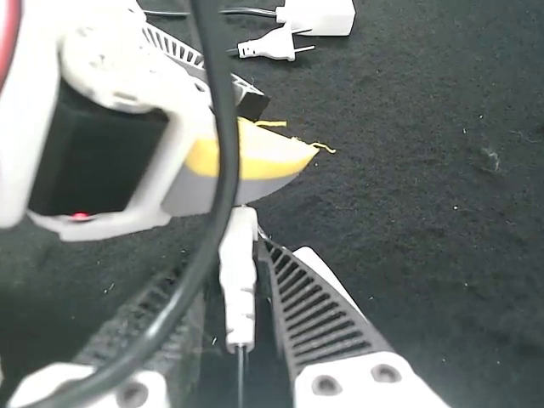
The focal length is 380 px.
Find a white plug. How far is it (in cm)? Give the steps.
Pixel: (276, 46)
Edge pixels: (268, 32), (279, 59)
Size in the image = √((279 - 268)² + (59 - 32)²) = 29 px
Real size ≈ 2.0 cm
Depth = focal length × real size / size in the image = 380 × 2.0 / 29 = 26.2 cm
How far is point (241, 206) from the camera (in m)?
0.130
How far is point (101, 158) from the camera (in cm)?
9.0
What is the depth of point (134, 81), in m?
0.084
